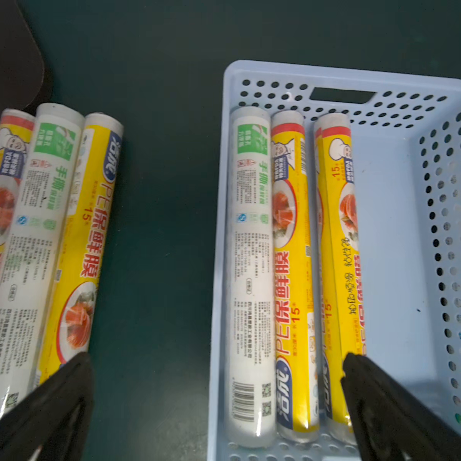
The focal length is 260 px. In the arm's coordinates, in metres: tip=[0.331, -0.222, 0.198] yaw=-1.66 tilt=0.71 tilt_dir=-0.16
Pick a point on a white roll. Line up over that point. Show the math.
White roll: pixel (249, 410)
Where the gripper would land: (214, 330)
Gap right in the picture ≈ 0.030 m
Gap up in the picture ≈ -0.063 m
Picture right, in the arm's axes = (cos(yaw), sin(yaw)) = (cos(-1.66), sin(-1.66)) = (-0.089, -0.996)
Picture up, in the arm's axes = (-sin(yaw), cos(yaw)) = (0.996, -0.089)
Move = gap right · picture right + gap up · picture up = 0.030 · (-0.089, -0.996) + (-0.063) · (0.996, -0.089) = (-0.065, -0.024) m
Target = tip + move = (0.331, -0.222) + (-0.065, -0.024) = (0.266, -0.246) m
Length of the move = √((-0.065)² + (-0.024)²) = 0.069 m
Lined up before the move (within 0.02 m)? 0.069 ≥ 0.02, so no
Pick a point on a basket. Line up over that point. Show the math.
Basket: pixel (444, 325)
Where the gripper would land: (214, 330)
Gap right in the picture ≈ 0.239 m
Gap up in the picture ≈ -0.006 m
Picture right, in the arm's axes = (cos(yaw), sin(yaw)) = (cos(-1.66), sin(-1.66)) = (-0.089, -0.996)
Picture up, in the arm's axes = (-sin(yaw), cos(yaw)) = (0.996, -0.089)
Move = gap right · picture right + gap up · picture up = 0.239 · (-0.089, -0.996) + (-0.006) · (0.996, -0.089) = (-0.027, -0.238) m
Target = tip + move = (0.331, -0.222) + (-0.027, -0.238) = (0.304, -0.460) m
Length of the move = √((-0.027)² + (-0.238)²) = 0.240 m
Lined up before the move (within 0.02 m)? 0.240 ≥ 0.02, so no
